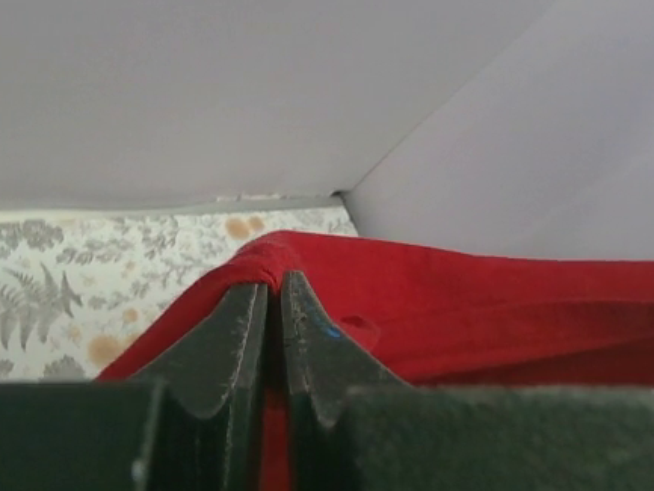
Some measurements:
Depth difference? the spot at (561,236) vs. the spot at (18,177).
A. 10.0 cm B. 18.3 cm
B
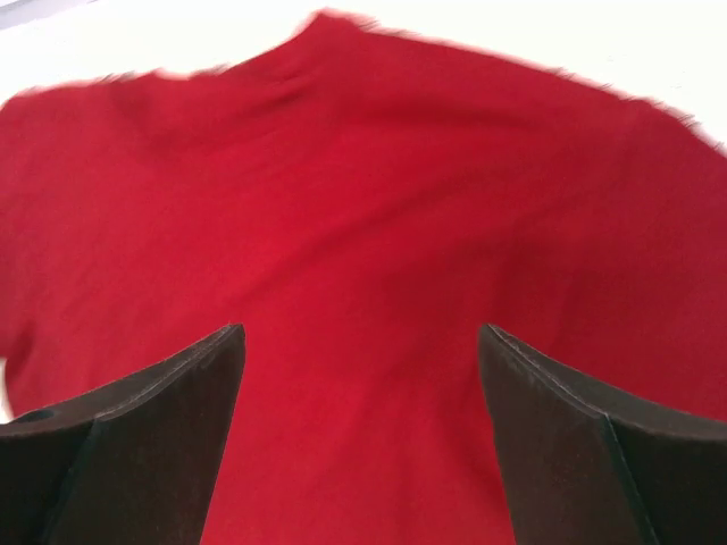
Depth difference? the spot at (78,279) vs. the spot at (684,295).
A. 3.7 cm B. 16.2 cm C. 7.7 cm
B
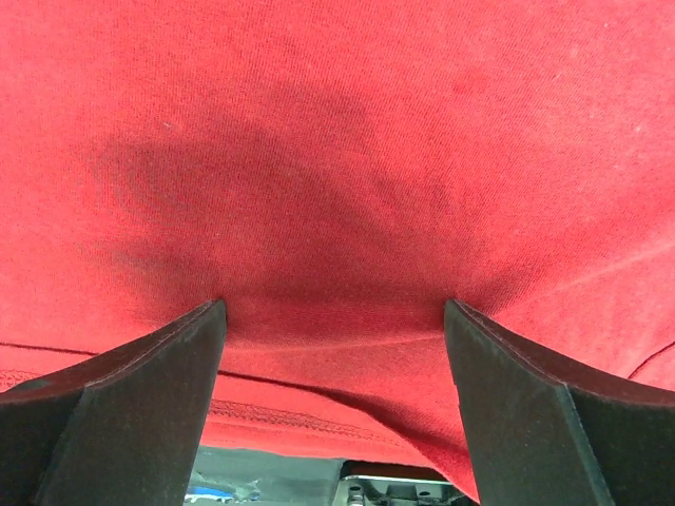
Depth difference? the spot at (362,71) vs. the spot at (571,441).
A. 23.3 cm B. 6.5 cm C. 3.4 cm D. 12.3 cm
C
